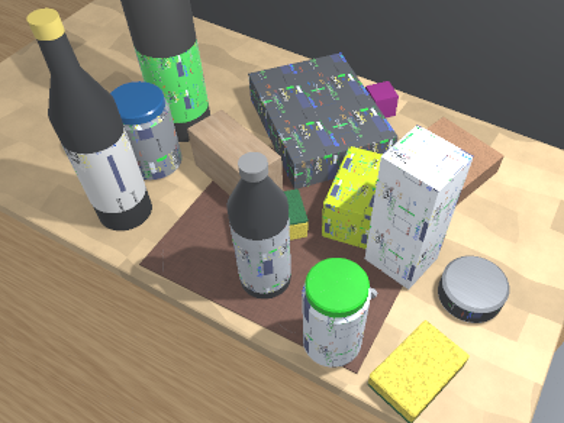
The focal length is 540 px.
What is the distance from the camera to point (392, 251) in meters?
0.67

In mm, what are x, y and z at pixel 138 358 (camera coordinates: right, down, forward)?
(-418, 430, 1574)

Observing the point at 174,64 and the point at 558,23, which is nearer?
the point at 174,64

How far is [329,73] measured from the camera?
0.90 metres

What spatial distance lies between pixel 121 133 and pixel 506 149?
58.4cm

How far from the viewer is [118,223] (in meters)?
0.76

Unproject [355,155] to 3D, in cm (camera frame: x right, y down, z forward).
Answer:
(10.3, -7.7, 74.9)

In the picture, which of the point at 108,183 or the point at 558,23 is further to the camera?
the point at 558,23

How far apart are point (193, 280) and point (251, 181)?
0.22m

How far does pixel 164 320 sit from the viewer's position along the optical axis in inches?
64.95

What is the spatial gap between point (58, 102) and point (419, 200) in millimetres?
409

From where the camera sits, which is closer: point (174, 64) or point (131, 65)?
point (174, 64)

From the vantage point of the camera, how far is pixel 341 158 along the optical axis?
2.597 ft

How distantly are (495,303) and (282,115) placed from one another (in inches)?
16.37

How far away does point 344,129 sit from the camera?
0.81m

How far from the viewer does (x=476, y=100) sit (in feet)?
3.49

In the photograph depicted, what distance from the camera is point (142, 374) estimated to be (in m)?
1.54

